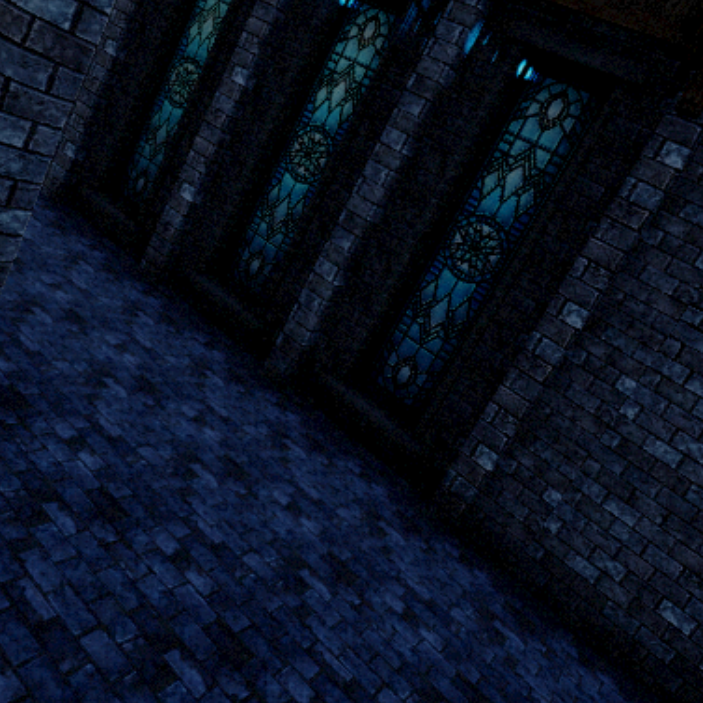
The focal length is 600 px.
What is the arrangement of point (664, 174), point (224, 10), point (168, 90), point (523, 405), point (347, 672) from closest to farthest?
point (347, 672) → point (664, 174) → point (523, 405) → point (224, 10) → point (168, 90)

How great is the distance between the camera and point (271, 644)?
4570mm

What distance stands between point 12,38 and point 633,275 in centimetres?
583

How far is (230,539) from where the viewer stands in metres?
5.33

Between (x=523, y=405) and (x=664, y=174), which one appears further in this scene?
(x=523, y=405)

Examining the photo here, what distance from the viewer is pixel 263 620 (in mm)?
4734

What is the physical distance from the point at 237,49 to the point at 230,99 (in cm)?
76

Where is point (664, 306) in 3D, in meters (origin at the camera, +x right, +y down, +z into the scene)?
(3.29, -0.49, 6.08)

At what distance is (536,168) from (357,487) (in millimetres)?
4421

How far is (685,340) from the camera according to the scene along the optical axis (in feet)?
19.7

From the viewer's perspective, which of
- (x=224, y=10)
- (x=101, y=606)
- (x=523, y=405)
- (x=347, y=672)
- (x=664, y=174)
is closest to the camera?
(x=101, y=606)

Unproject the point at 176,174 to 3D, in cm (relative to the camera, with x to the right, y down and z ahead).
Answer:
(-287, -297, 978)

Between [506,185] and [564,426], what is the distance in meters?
3.02

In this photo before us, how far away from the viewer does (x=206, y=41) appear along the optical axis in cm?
971

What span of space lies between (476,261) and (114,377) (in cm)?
451

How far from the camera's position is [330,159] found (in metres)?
8.15

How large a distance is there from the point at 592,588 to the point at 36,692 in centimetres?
535

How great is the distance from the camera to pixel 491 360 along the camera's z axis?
7.24 m

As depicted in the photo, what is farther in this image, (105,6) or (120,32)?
(120,32)

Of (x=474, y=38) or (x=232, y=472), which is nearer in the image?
(x=232, y=472)

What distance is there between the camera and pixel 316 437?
305 inches

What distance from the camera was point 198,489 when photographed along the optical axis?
5.73 m

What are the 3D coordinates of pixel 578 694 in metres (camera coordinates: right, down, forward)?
(2.13, 3.15, 5.74)
